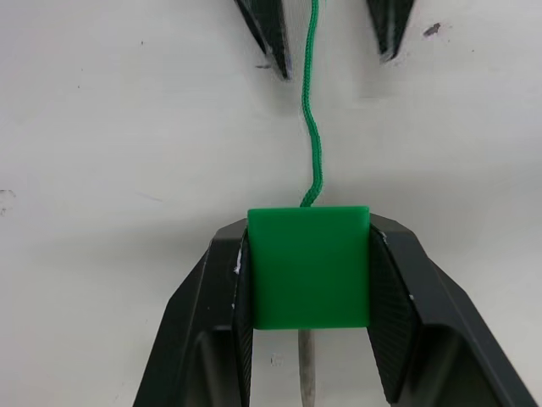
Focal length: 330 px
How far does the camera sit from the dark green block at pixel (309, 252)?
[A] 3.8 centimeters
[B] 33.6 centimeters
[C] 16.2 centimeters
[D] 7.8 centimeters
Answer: [D]
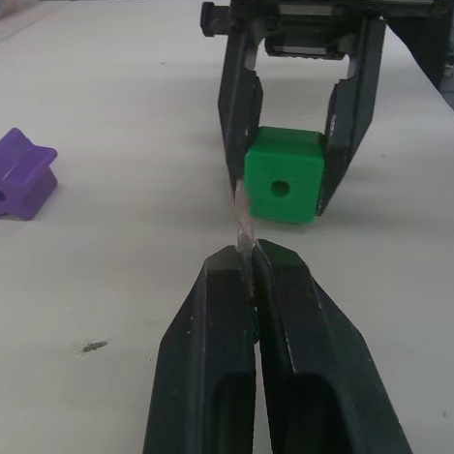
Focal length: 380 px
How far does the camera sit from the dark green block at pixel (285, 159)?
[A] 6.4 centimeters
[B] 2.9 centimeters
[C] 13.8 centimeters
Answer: [C]
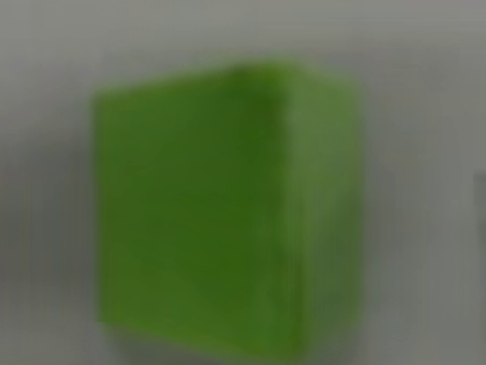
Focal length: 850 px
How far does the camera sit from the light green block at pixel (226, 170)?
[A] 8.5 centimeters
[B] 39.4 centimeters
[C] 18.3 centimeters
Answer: [A]
